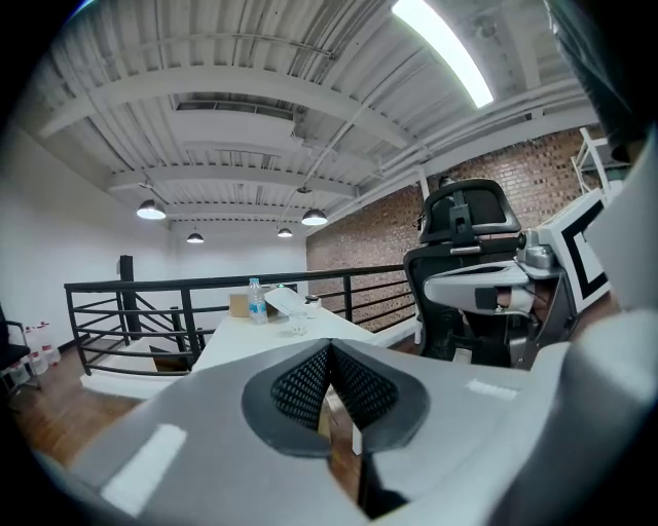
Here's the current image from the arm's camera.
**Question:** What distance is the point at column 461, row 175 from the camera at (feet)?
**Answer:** Around 5.4 feet.

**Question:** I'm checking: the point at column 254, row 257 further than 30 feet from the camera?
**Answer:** nope

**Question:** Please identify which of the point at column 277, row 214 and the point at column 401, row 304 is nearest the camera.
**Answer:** the point at column 401, row 304

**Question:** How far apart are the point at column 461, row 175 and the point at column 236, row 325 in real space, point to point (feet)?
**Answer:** About 9.9 feet, straight-line.

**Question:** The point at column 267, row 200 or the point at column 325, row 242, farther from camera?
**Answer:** The farther one is the point at column 325, row 242.

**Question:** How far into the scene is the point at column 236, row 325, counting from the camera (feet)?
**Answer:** Its depth is about 2.2 feet.

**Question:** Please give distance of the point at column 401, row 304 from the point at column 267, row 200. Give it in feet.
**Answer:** Around 14.7 feet, point to point.

